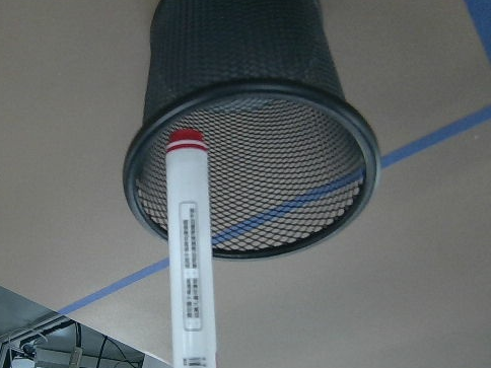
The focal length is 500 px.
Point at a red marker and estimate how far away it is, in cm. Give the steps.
Location: (188, 289)
Edge pixels: (170, 301), (214, 300)
Span in the image = sqrt((214 - 170)**2 + (301 - 300)**2) = 44 px
Physical span ~ 1.2 cm
Depth = focal length * physical span / span in the image = 500 * 1.2 / 44 = 13.6 cm
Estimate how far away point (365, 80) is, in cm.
23.7
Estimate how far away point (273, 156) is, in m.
0.209
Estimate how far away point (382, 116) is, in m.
0.255
